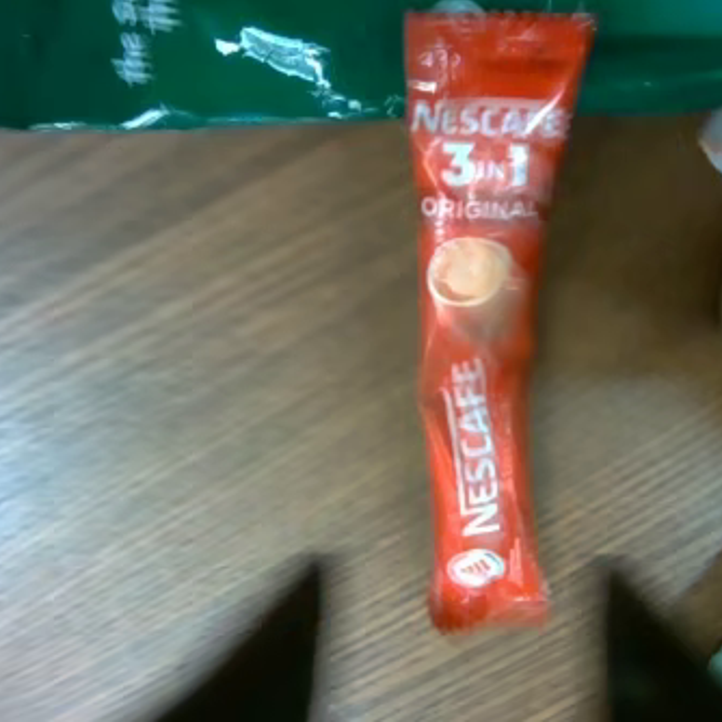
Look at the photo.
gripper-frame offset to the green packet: 7 cm left; 7 cm up; 8 cm forward
